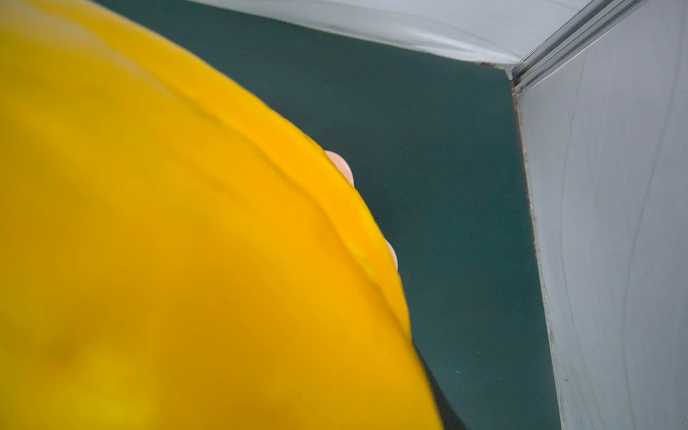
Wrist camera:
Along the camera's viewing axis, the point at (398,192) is 12.1 in out.
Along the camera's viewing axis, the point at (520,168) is 14.5 in out.
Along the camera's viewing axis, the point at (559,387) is 12.4 in out.
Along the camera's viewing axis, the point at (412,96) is 13.6 in out.
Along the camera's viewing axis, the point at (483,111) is 14.8 in out.
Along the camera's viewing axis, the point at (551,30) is 13.2 in out.
